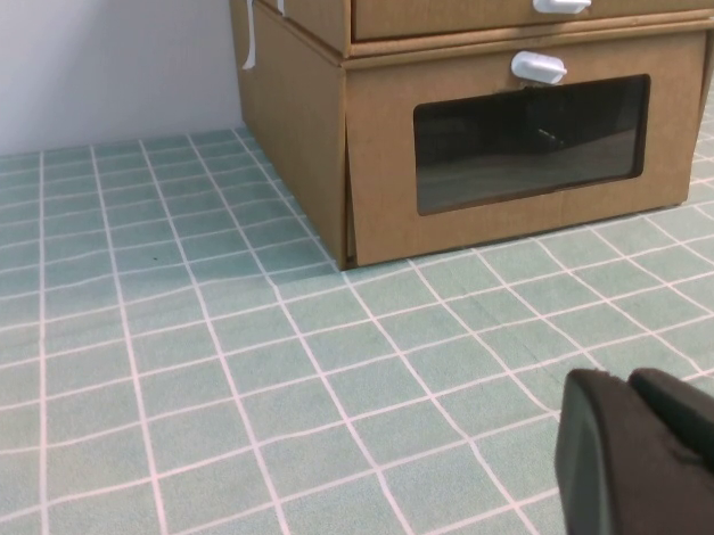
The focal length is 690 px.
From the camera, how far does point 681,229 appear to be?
52.0cm

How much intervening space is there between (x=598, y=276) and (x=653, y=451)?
398 millimetres

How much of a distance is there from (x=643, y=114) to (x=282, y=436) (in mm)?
350

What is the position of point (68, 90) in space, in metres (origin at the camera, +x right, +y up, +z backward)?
(-0.292, 0.180, -0.711)

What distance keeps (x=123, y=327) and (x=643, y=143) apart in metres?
0.39

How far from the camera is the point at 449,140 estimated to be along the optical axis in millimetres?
461

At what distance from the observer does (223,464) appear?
1.083ft

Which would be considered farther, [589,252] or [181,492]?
[589,252]

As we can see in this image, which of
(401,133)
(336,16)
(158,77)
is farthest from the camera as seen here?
(158,77)

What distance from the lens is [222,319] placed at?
43.8 centimetres

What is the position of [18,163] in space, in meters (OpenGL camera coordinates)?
(-0.334, 0.103, -0.693)

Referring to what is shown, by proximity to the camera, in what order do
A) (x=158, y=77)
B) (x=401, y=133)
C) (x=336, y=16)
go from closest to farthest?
1. (x=336, y=16)
2. (x=401, y=133)
3. (x=158, y=77)

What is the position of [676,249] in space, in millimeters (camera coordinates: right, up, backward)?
(226, 12, -493)

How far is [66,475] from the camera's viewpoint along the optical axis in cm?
32.9

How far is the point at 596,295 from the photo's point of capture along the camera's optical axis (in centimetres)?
44.6

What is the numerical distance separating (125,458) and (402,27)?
0.927 feet

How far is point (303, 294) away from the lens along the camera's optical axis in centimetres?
46.0

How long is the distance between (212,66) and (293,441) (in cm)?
51.6

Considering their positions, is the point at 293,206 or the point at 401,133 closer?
the point at 401,133

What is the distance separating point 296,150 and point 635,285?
27.0 centimetres

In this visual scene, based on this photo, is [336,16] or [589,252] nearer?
[336,16]

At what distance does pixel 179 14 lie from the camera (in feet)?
2.33

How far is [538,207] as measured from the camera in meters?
0.51
